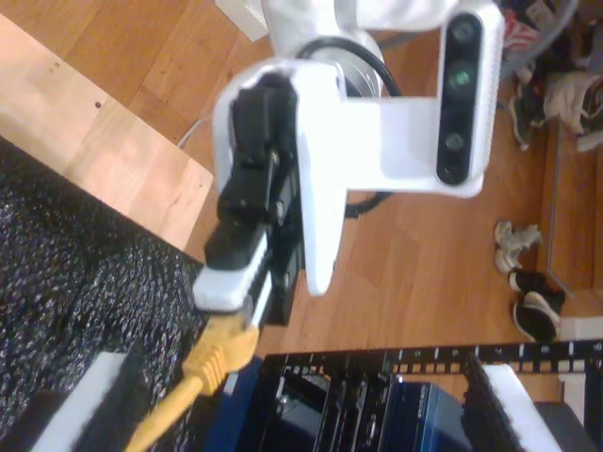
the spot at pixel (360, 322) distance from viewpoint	220 centimeters
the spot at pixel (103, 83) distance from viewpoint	164 centimeters
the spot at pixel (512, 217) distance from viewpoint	326 centimeters
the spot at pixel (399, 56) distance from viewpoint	273 centimeters
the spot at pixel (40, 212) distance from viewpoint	54 centimeters
